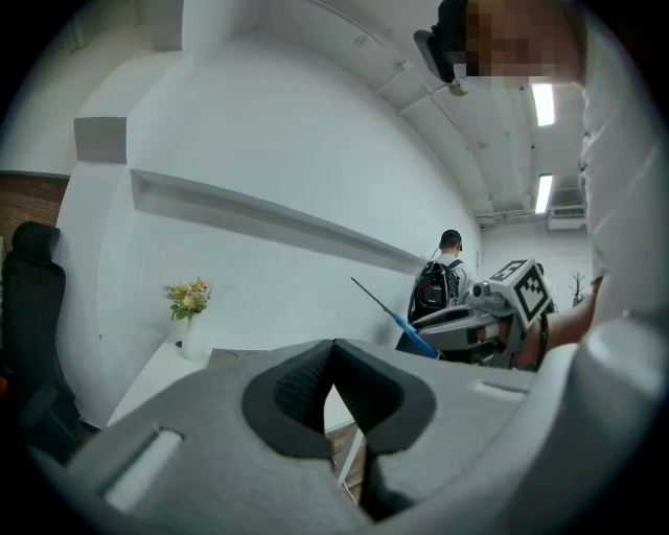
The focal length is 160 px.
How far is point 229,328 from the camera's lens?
71.3 centimetres

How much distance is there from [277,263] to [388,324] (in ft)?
3.684

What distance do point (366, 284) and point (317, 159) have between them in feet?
3.066

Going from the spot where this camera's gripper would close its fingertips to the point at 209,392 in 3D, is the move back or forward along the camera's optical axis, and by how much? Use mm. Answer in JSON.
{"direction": "back", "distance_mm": 67}

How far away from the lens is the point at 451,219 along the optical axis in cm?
199.8

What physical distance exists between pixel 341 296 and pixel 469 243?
10.730 feet

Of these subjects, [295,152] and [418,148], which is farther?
[418,148]

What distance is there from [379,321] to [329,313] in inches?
20.91

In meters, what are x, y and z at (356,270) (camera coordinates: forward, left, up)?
(1.163, -0.165, -0.033)

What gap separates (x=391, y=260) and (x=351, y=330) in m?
0.705

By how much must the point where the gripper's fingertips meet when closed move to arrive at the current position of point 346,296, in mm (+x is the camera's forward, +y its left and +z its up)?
(1004, -76, -166)

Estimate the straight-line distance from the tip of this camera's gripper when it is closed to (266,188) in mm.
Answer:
767

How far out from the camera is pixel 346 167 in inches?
36.39

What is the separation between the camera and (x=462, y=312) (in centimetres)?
19.0

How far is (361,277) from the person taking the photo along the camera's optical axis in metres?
1.185

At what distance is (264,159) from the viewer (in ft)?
2.138

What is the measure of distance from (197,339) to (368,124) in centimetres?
180.9

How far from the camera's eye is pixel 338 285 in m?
1.077

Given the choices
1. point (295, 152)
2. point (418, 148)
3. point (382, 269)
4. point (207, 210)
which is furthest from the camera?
point (418, 148)

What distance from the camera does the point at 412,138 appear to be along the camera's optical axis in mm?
1482

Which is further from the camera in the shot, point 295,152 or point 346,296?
point 346,296

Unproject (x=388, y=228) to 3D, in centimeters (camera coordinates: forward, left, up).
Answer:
(112.7, -40.0, 28.0)

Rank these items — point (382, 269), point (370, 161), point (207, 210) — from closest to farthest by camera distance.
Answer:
point (207, 210)
point (370, 161)
point (382, 269)

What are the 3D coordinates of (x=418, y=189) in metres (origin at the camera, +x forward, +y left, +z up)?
(1.443, -0.876, 0.797)

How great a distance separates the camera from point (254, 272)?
79.0 centimetres

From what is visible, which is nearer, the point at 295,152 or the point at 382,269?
the point at 295,152

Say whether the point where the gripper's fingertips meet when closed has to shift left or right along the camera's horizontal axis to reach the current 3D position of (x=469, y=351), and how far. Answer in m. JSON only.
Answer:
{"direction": "right", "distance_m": 0.175}
